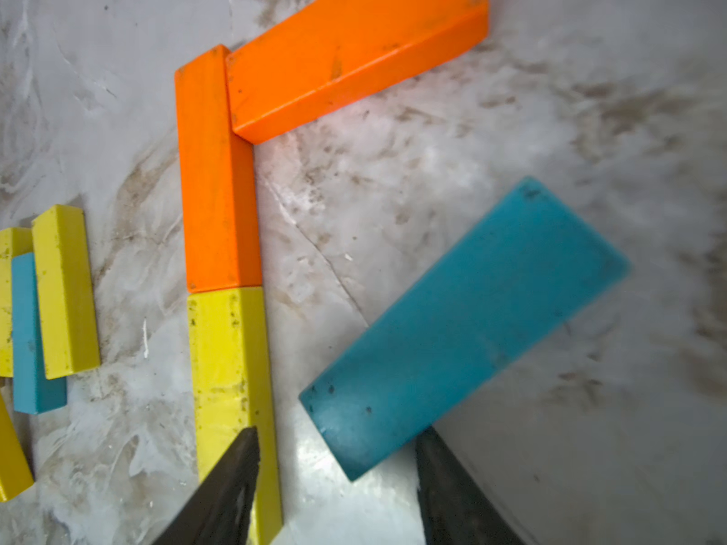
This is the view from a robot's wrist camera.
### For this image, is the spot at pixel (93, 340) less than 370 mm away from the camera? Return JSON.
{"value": true}

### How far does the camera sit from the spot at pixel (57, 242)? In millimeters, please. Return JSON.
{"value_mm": 157}

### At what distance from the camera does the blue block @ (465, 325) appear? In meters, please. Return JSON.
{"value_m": 0.081}

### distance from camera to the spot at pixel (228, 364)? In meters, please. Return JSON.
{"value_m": 0.110}

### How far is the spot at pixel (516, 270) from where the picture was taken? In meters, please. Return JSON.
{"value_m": 0.078}

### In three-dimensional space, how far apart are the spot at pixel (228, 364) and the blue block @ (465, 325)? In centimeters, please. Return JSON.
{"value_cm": 8.4}

